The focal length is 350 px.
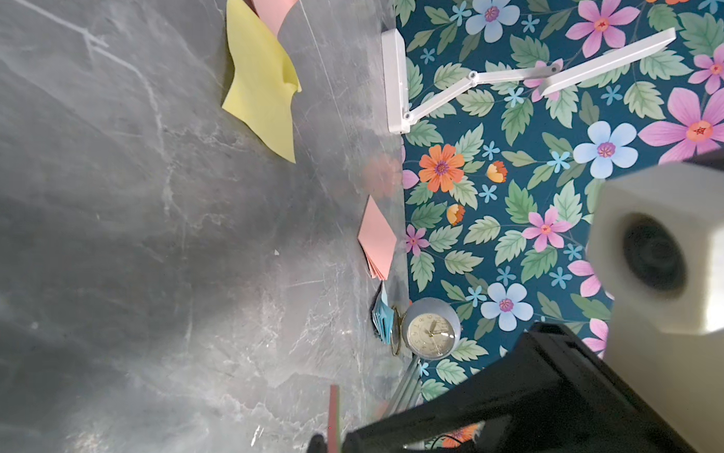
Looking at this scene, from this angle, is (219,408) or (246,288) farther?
(246,288)

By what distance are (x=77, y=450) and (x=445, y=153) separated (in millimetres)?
689

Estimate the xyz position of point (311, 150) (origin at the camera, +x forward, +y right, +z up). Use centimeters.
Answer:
(31.0, -4.6, 6.1)

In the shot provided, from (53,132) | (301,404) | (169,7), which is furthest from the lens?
(301,404)

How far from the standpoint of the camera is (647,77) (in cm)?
60.7

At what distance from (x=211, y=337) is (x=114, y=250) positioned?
68mm

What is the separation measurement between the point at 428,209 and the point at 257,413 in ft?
1.87

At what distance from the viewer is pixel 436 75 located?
0.72 m

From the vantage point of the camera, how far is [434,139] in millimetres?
721

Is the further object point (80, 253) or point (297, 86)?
point (297, 86)

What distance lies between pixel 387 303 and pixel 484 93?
427 millimetres

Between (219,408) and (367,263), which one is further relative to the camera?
(367,263)

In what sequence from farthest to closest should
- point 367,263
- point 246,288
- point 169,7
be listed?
point 367,263, point 246,288, point 169,7

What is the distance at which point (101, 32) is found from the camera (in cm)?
13.9

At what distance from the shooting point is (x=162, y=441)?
0.15 metres

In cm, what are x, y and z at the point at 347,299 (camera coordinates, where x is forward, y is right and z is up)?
(37.0, -1.7, -7.5)

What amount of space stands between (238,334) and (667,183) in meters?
0.20

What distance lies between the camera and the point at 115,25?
14.5 cm

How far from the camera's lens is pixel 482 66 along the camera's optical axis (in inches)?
27.12

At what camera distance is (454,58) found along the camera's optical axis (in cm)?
70.5

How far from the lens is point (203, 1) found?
0.20 meters

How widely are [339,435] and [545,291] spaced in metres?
0.67

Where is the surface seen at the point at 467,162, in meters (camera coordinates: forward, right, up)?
(0.701, 0.201, 0.113)
